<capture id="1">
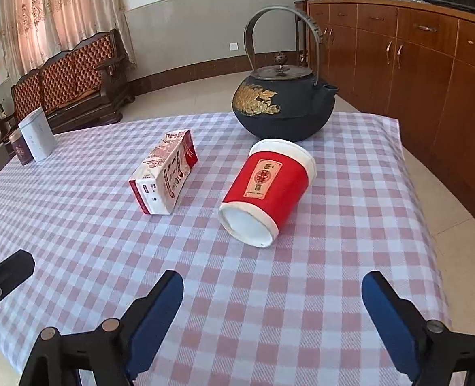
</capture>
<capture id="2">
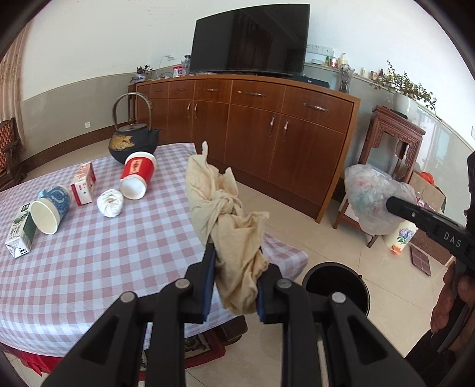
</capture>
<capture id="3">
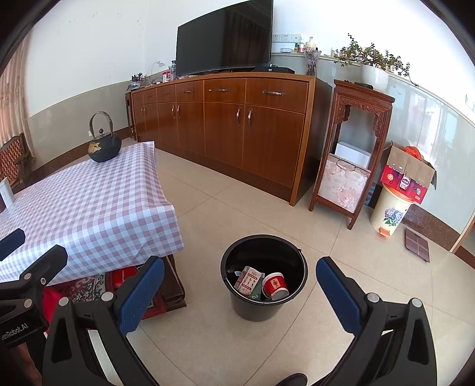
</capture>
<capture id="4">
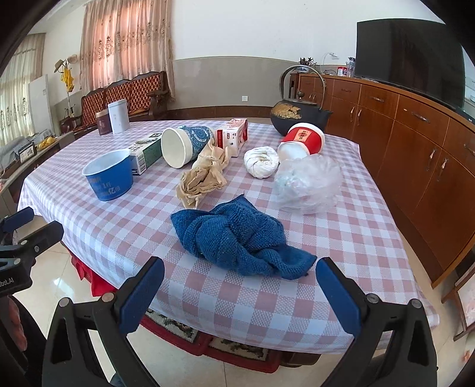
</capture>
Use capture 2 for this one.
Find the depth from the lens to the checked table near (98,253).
roughly 19.8cm
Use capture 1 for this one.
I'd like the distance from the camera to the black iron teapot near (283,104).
roughly 28.7cm
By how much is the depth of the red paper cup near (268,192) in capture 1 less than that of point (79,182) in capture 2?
5.7cm
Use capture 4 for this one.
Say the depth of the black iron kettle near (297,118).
roughly 35.8cm
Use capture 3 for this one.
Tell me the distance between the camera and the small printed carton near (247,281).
roughly 54.6cm
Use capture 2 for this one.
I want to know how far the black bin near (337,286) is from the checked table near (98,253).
roughly 67.0cm
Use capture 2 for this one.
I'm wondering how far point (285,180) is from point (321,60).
roughly 97.1cm
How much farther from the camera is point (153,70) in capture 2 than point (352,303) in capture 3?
181.8cm
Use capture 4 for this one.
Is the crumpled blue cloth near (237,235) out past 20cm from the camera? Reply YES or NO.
NO
